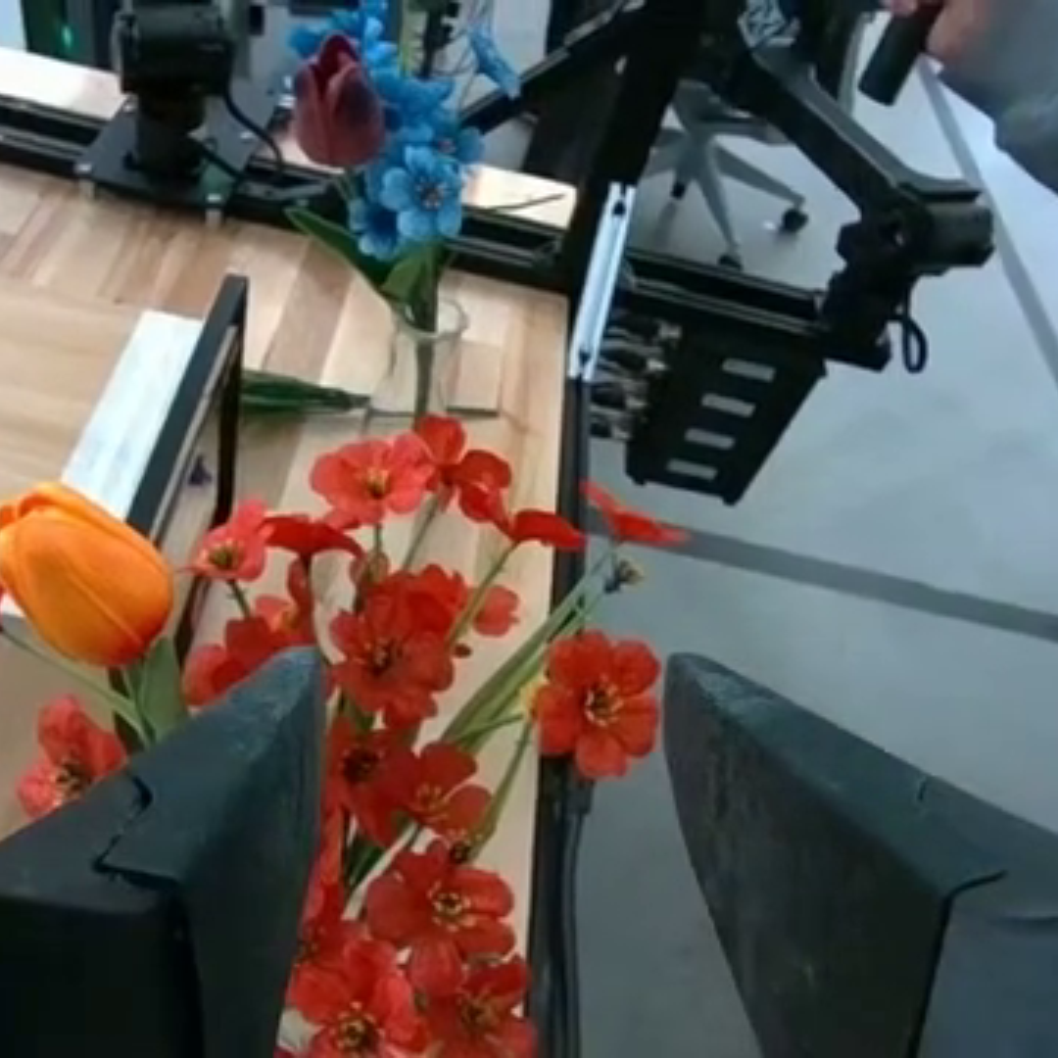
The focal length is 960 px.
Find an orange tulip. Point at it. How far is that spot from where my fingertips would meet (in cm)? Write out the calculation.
Where the fingertips would meet: at (509, 702), depth ~ 11.0 cm
Orange tulip: at (83, 574), depth ~ 20.6 cm
Forward = object depth - fingertip depth = 20.6 - 11.0 = 9.6 cm
Right of the fingertips ~ -8.3 cm
Down from the fingertips ~ -1.1 cm
Total distance = sqrt(forward**2 + right**2 + down**2) = sqrt(9.6**2 + (-8.3)**2 + (-1.1)**2) = 12.7 cm
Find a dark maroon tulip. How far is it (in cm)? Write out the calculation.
Position in the image: (339, 130)
Opposite edges: (295, 99), (380, 99)
Size in the image = 380 - 295 = 85 px
Actual size ~ 3.6 cm
Depth = focal length * actual size / size in the image = 960 * 3.6 / 85 = 40.7 cm
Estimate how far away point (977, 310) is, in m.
2.48
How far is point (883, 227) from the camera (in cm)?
72.9
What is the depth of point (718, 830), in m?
0.09
